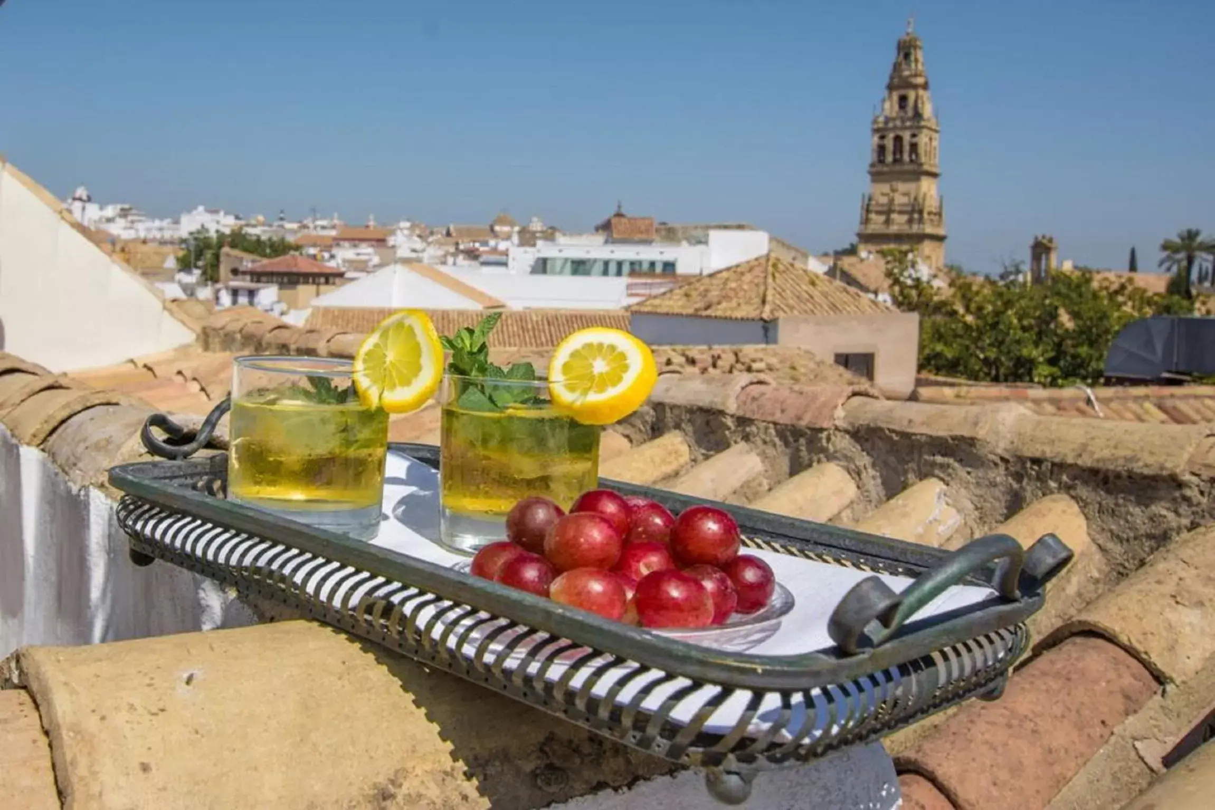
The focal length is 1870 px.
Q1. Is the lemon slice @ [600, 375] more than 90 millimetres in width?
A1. no

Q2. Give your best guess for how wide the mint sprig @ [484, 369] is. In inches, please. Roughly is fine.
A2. Best guess: 2 inches.

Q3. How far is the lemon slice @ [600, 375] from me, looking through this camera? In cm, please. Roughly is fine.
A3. 90 centimetres from the camera.

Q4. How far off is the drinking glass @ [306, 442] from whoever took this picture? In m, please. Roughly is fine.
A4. The drinking glass @ [306, 442] sits about 0.91 metres away.

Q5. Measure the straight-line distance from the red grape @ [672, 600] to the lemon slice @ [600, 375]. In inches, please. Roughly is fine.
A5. Roughly 7 inches in a straight line.

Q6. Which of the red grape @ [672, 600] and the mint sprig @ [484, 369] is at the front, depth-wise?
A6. The red grape is closer.

